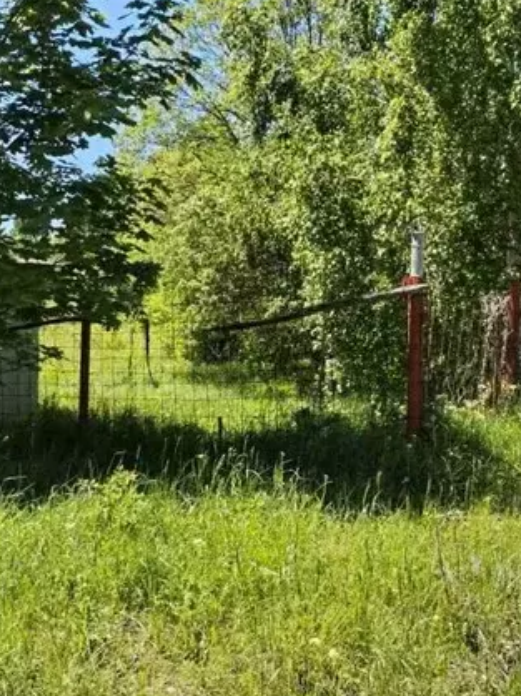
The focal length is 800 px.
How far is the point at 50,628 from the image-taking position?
332cm

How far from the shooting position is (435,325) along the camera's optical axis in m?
8.89

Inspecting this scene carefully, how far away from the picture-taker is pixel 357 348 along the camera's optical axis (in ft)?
35.0

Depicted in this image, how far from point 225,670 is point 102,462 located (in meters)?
3.47

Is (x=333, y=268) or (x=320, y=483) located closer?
(x=320, y=483)

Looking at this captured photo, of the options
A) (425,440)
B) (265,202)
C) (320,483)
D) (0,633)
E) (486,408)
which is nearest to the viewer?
(0,633)

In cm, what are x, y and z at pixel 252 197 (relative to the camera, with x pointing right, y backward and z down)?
(-16, -1670, -310)

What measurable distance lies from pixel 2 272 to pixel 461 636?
13.3ft

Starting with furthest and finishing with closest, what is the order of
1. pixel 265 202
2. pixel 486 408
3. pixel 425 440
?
pixel 265 202
pixel 486 408
pixel 425 440

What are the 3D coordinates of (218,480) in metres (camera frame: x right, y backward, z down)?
(-0.29, -5.49, 0.92)

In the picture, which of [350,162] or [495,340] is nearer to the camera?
[495,340]

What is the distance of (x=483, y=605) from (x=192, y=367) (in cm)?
762

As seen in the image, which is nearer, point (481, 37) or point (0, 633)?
point (0, 633)

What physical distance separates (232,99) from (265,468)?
1534cm

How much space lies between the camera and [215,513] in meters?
4.68

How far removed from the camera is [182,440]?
270 inches

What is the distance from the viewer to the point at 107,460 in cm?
643

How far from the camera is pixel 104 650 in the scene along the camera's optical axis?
3.21 m

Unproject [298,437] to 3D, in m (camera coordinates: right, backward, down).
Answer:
(0.34, -6.95, 0.79)

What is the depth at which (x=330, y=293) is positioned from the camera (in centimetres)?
1199

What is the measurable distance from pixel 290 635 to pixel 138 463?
9.78ft

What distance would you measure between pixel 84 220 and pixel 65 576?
3009mm

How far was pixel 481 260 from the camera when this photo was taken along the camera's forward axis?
10408mm
